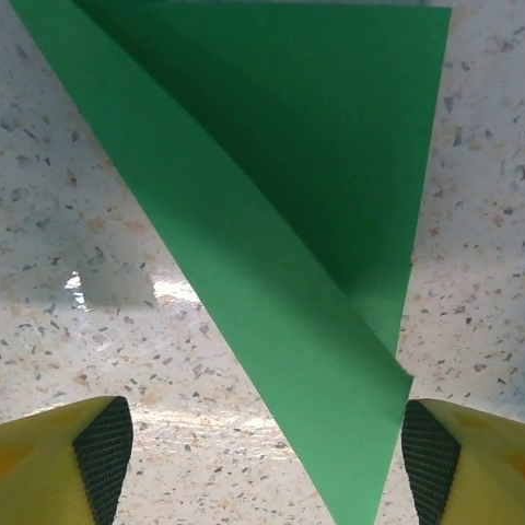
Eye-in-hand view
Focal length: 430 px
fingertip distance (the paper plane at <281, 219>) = 4.7 centimeters.
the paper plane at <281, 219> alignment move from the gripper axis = Right 0.3 centimeters / up 3.4 centimeters.
